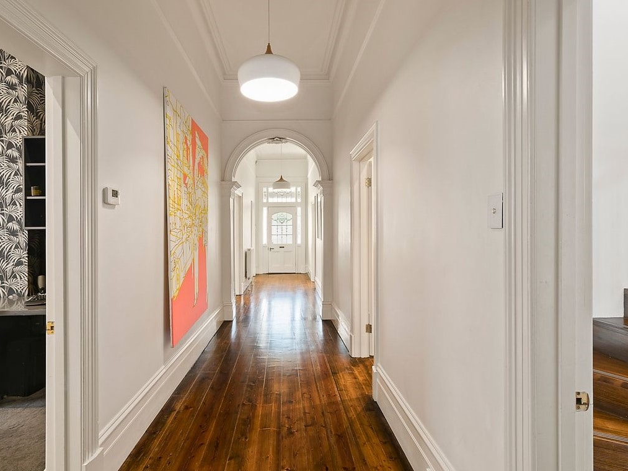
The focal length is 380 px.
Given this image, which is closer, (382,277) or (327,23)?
(382,277)

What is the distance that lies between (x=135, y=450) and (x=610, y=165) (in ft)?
10.4

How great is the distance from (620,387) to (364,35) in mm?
2952

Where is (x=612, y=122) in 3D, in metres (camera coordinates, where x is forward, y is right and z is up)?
(2.06, 1.67, 0.63)

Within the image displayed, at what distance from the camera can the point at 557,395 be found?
1059mm

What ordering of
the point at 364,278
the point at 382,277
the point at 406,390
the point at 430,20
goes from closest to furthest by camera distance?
the point at 430,20 → the point at 406,390 → the point at 382,277 → the point at 364,278

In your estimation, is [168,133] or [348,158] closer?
[168,133]

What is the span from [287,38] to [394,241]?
2.94 m

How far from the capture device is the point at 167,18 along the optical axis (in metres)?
2.94

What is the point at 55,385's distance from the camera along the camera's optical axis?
178 centimetres

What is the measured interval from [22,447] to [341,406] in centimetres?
201

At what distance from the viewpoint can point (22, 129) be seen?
3.07 m

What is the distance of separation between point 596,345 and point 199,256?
3.26m

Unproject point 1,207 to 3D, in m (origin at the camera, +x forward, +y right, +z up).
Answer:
(3.05, -2.46, 0.22)

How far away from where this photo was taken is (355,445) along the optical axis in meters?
2.28

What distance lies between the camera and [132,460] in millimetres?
2144

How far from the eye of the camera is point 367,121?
320 cm

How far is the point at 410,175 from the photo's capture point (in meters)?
2.12

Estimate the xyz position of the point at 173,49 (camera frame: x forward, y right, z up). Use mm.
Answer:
(3149, -1152, 1537)

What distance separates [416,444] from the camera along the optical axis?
196cm

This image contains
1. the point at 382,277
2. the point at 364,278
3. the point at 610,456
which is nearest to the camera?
the point at 610,456

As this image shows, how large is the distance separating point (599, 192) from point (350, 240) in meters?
2.25

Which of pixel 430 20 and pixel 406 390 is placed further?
pixel 406 390
